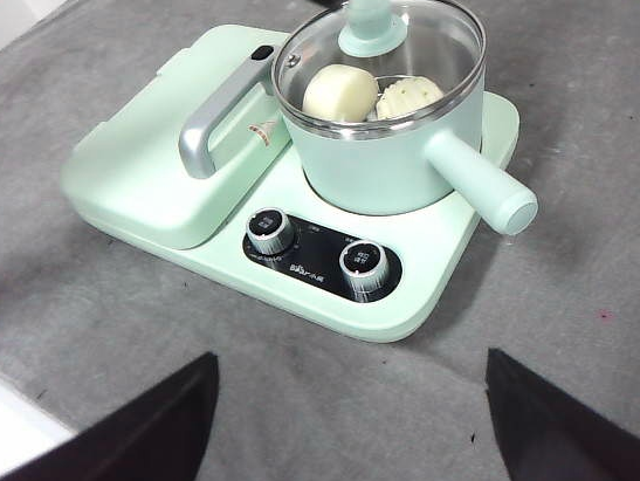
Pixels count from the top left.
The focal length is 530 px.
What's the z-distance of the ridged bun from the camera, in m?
0.385 m.
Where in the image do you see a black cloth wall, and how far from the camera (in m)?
Black cloth wall not found.
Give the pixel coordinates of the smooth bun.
(338,93)
